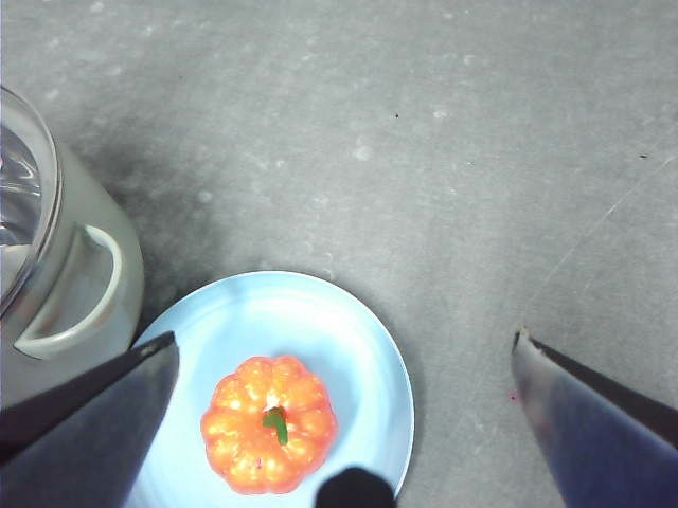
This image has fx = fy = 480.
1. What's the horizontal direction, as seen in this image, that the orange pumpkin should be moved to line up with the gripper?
right
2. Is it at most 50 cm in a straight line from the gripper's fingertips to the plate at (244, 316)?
Yes.
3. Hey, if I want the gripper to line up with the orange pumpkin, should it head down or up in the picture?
down
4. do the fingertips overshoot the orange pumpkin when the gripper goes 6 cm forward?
No.
